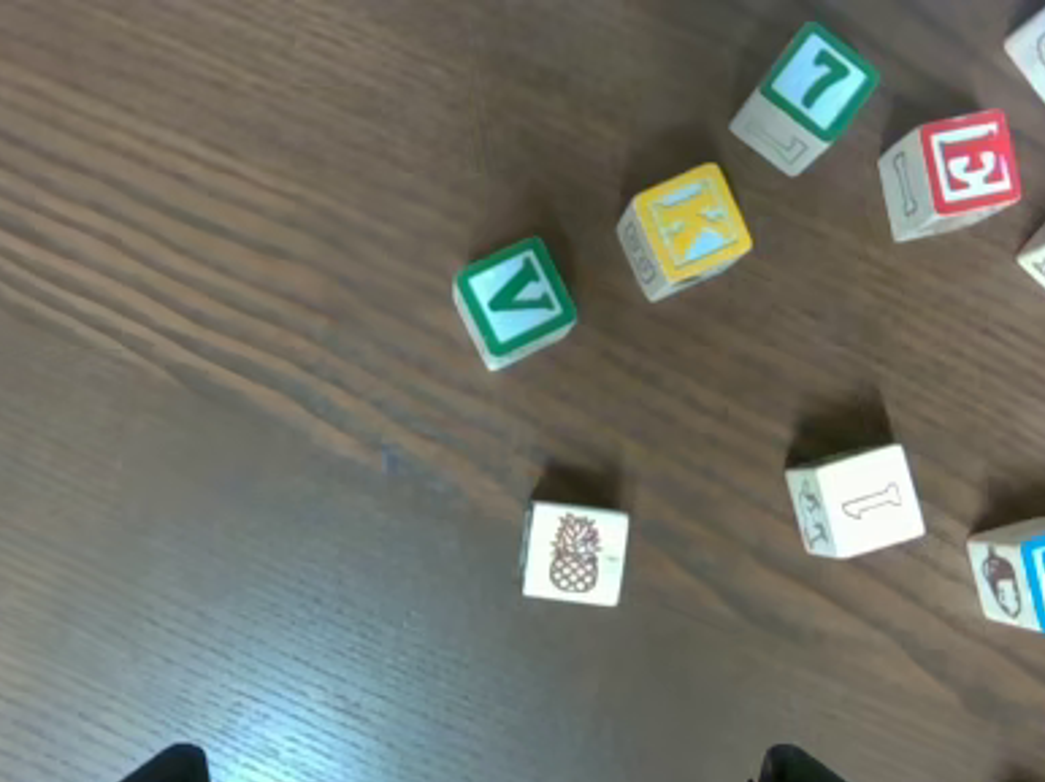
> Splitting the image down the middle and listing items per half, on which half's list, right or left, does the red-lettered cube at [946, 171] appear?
Right.
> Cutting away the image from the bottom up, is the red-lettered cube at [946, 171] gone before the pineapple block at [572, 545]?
No.
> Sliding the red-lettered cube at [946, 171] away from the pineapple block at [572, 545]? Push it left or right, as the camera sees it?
Right.
